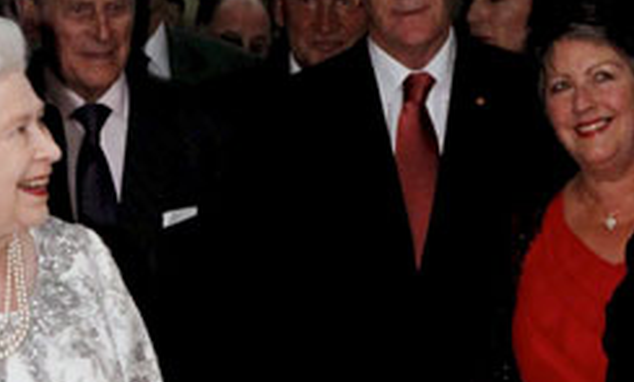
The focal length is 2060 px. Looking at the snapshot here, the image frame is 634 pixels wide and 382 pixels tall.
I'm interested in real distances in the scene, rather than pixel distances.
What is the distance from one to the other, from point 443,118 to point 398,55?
0.51 feet

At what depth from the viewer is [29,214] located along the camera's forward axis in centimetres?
282

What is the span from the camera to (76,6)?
4233 millimetres

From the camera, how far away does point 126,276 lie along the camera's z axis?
326 cm

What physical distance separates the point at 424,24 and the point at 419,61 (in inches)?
3.0

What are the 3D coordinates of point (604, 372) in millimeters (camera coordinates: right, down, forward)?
(465, 294, 3333)

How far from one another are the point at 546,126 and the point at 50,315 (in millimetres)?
1397

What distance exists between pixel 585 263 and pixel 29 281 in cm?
98

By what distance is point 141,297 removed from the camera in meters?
3.31

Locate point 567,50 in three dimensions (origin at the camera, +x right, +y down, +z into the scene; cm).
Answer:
(42, -24, 345)

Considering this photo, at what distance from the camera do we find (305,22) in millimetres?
5384

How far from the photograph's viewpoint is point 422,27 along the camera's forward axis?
13.2 ft

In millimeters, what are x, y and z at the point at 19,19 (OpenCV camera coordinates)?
(-659, -380, 4568)

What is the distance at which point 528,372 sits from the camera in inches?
136

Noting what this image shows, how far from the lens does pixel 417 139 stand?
3.99 meters

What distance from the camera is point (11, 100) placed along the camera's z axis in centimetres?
284
